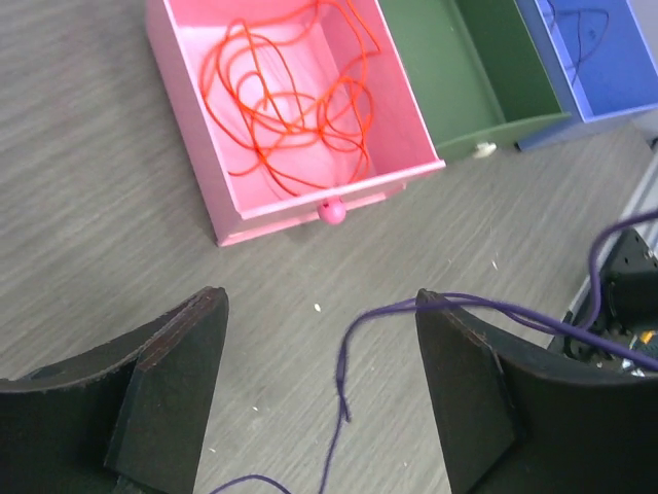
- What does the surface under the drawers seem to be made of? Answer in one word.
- Wood
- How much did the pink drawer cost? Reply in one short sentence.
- I can't tell the pink drawer's price from a photo.
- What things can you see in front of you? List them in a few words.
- Pink, green and blue drawers, cords, gripper fingers
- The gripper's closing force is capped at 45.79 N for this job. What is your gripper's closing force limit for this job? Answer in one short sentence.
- My closing force is limited to 45.79 N.
- Could you figure out which of the blue drawer at pixel (607,72) and the green drawer at pixel (442,72) is farther away?
- the blue drawer
- Identify whichever of the surface at (504,149) and the surface at (256,40) lies farther from the camera.
- the surface at (504,149)
- What's the camera's distance to the surface at (265,423)? In cm, please.
- 26.3cm
